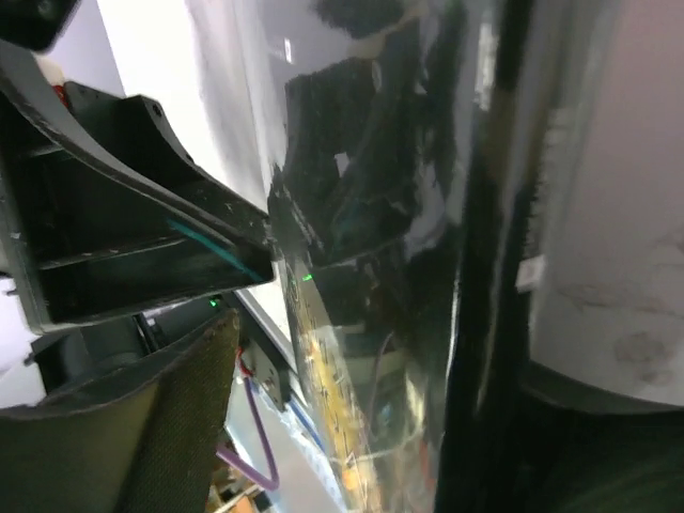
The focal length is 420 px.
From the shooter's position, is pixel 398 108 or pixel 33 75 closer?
pixel 398 108

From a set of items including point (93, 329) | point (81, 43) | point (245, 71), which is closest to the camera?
point (245, 71)

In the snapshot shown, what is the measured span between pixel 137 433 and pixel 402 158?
90mm

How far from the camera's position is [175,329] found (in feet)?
1.158

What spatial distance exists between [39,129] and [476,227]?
0.141 metres

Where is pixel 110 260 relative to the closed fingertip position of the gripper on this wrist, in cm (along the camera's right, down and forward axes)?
(-8.3, -2.0, 0.5)

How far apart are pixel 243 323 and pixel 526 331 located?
0.273 metres

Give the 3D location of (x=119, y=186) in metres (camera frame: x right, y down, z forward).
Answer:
(-0.079, -0.026, 0.149)

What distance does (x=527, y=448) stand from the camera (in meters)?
0.070

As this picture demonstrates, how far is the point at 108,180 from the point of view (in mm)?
149

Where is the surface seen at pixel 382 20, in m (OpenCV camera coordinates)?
(0.012, -0.065, 0.113)

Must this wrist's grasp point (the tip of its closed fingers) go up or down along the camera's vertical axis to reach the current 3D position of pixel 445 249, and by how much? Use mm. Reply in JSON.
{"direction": "up", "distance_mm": 23}

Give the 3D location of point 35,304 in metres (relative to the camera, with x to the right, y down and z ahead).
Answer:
(-0.104, 0.016, 0.141)

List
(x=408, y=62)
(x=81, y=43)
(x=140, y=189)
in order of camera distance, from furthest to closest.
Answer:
1. (x=81, y=43)
2. (x=140, y=189)
3. (x=408, y=62)

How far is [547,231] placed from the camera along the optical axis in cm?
10.0

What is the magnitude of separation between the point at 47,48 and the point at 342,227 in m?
0.173

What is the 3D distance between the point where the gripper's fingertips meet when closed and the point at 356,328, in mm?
11

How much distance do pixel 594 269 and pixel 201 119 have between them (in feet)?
0.838

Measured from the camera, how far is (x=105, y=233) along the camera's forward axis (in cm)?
15.2

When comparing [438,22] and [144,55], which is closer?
[438,22]

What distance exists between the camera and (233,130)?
23.9 cm

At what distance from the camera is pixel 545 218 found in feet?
0.323

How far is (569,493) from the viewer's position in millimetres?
62

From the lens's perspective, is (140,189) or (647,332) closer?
(647,332)

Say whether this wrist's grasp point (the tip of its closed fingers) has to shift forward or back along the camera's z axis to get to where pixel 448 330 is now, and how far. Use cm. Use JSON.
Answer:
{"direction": "back", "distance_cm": 3.1}

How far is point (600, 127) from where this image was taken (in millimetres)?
82
